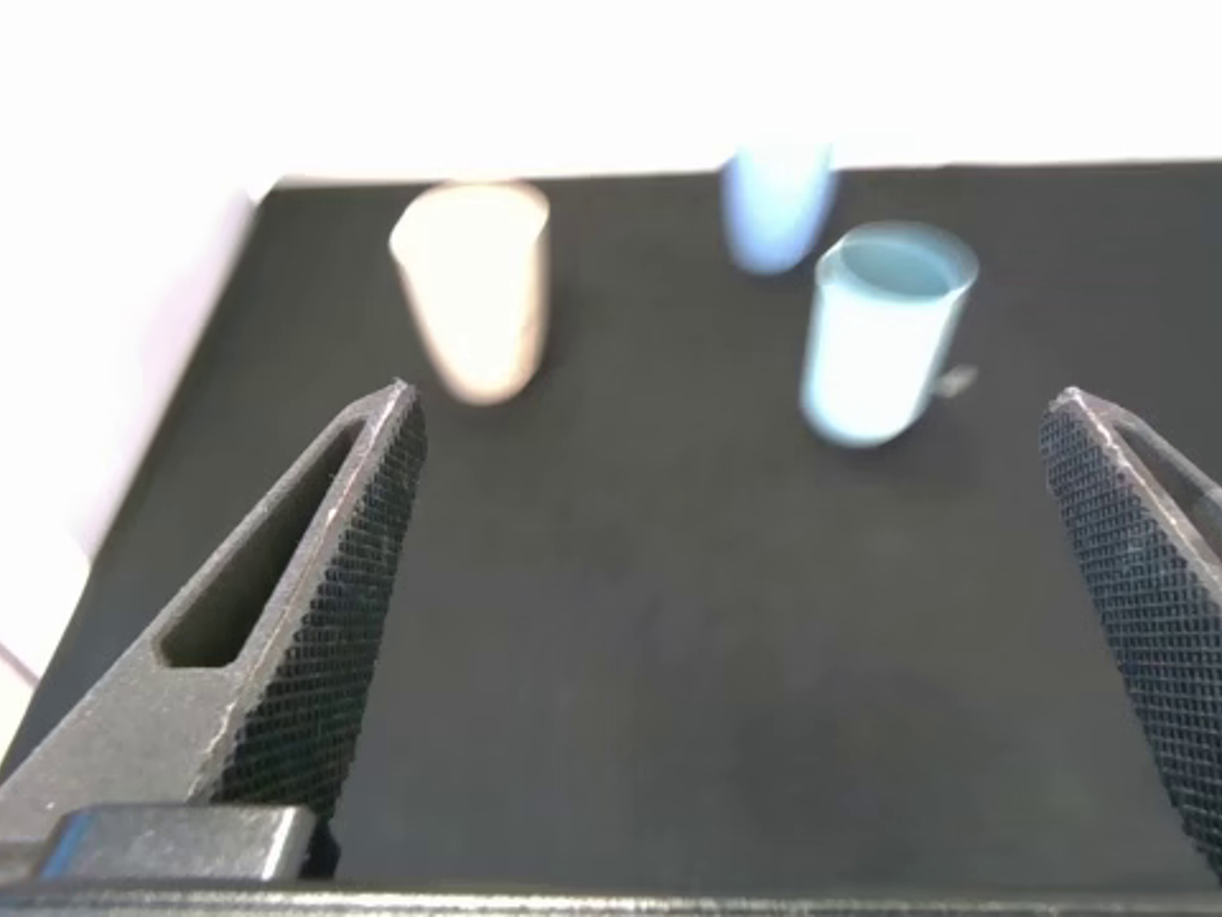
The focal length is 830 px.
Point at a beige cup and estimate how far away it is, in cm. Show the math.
Pixel: (472, 230)
Opposite edges: (468, 184), (468, 401)
Span in the image = 401 − 184 = 217 px
True span ≈ 12.5 cm
Distance from the camera = focal length × true span ÷ span in the image = 830 × 12.5 ÷ 217 = 47.8 cm
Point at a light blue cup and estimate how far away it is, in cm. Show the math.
Pixel: (894, 276)
Opposite edges: (814, 308), (943, 357)
Span in the image = √((943 − 814)² + (357 − 308)²) = 138 px
True span ≈ 7.2 cm
Distance from the camera = focal length × true span ÷ span in the image = 830 × 7.2 ÷ 138 = 43.3 cm
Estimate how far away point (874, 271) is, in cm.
45.6
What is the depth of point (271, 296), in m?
0.588
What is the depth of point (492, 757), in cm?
34.4
